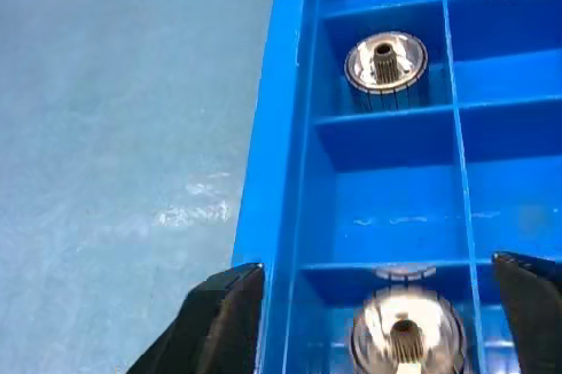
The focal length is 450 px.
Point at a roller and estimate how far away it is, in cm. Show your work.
Location: (408, 351)
Endpoints: (350, 352), (464, 336)
Size in the image = √((464 − 350)² + (352 − 336)²) = 115 px
True size ≈ 3.6 cm
Depth = focal length × true size ÷ size in the image = 450 × 3.6 ÷ 115 = 14.1 cm
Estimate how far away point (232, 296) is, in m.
0.084
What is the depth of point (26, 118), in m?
0.348
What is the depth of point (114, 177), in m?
0.295
